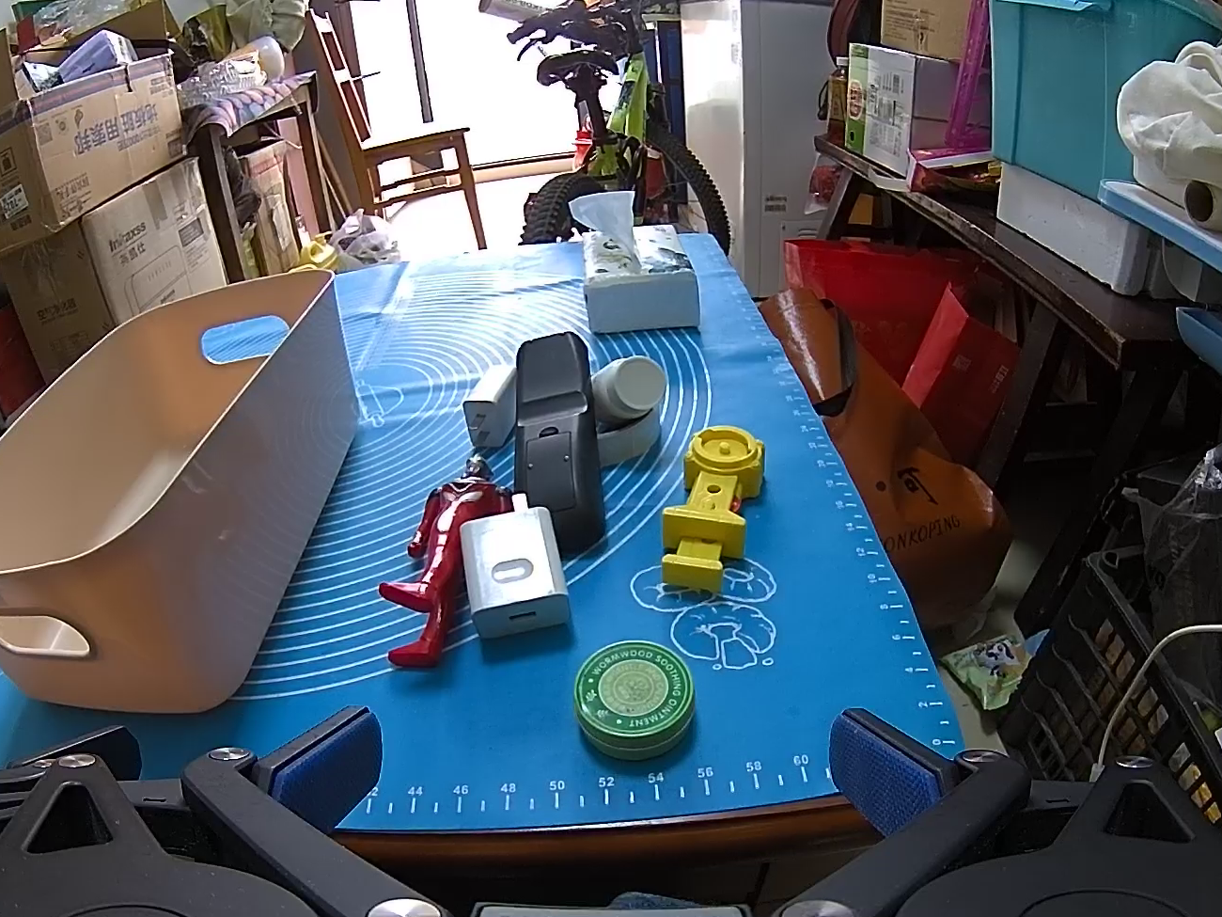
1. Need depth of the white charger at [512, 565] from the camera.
324 mm.
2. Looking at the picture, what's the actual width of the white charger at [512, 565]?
45 mm.
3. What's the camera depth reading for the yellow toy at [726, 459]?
383 mm.
